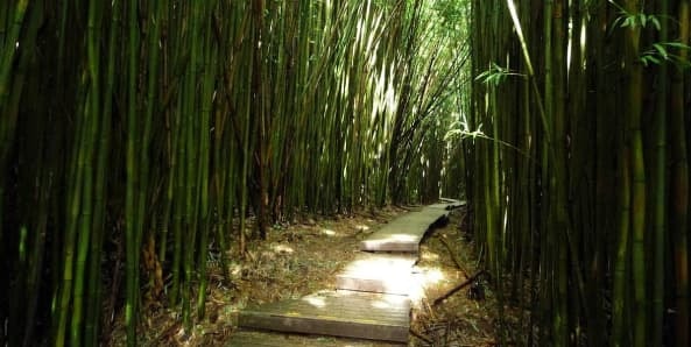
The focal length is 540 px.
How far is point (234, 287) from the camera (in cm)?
348.2
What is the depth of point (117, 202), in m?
2.923
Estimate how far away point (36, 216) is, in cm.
243.1
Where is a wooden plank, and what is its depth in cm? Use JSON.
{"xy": [336, 316], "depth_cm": 320.1}
